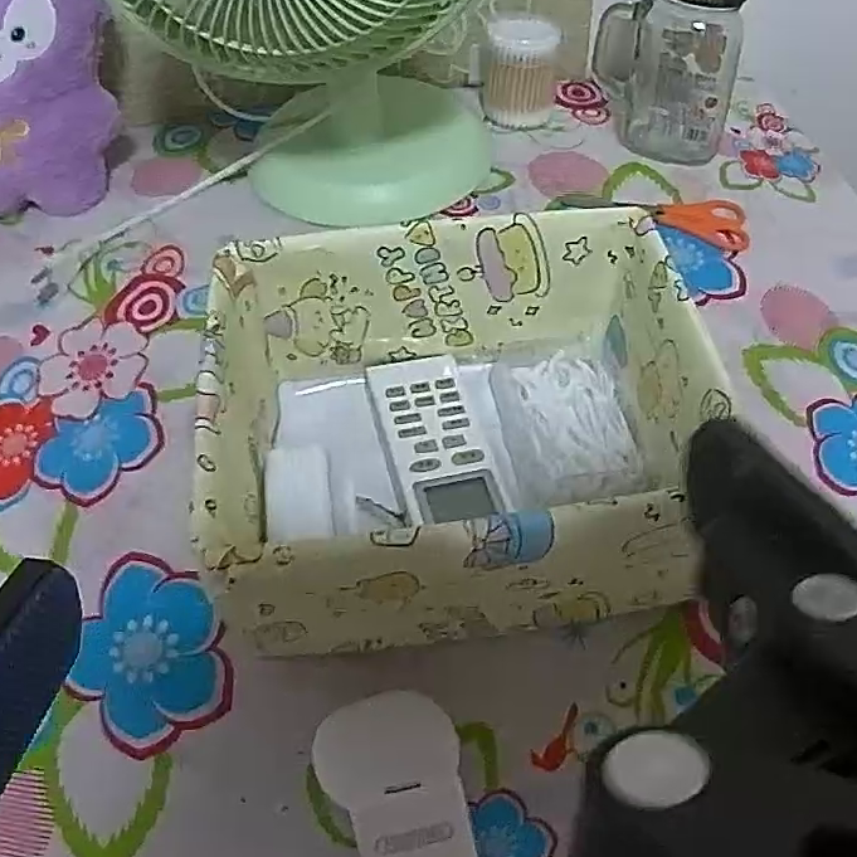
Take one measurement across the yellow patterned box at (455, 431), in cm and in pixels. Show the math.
Actual size ≈ 17.6 cm
Edges: (431, 220), (480, 634)
Apparent size = √((480 − 431)² + (634 − 220)²) = 417 px
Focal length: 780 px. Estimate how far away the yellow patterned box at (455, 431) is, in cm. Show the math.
Depth = focal length × actual size ÷ apparent size = 780 × 17.6 ÷ 417 = 32.9 cm
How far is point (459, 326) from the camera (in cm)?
37.1
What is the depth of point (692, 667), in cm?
28.9
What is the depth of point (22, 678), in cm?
8.7
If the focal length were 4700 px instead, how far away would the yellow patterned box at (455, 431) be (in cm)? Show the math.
Depth = focal length × actual size ÷ apparent size = 4700 × 17.6 ÷ 417 = 198.4 cm
